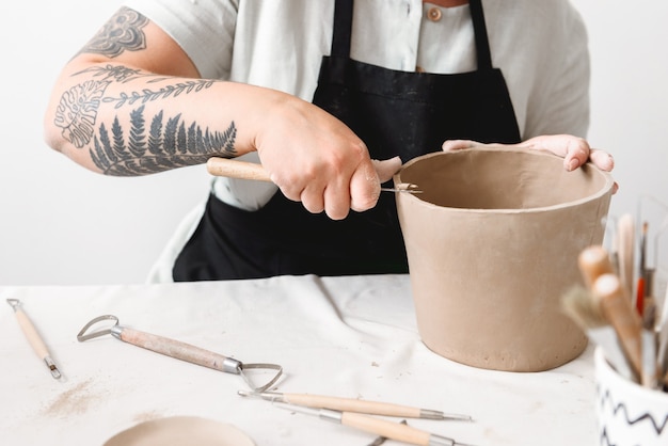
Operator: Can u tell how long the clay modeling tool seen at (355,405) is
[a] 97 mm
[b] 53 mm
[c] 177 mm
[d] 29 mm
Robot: [c]
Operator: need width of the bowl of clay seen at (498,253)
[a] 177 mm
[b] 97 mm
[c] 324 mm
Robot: [a]
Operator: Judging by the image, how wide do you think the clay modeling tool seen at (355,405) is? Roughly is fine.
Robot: 8 mm
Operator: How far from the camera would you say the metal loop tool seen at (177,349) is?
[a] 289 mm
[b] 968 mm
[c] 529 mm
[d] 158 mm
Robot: [b]
